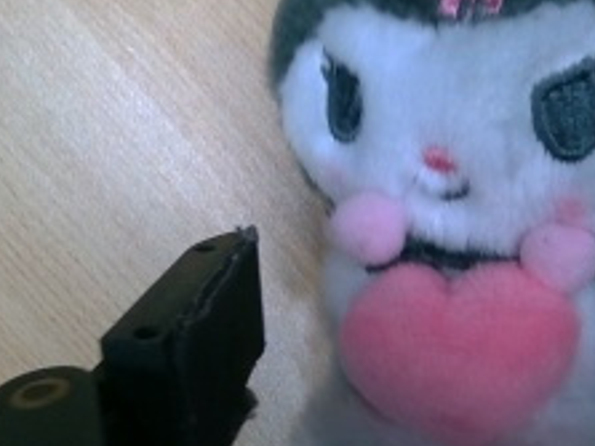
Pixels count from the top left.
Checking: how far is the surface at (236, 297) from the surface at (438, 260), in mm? About 33 mm
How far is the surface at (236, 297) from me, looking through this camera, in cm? About 8.8 cm
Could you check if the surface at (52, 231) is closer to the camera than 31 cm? Yes
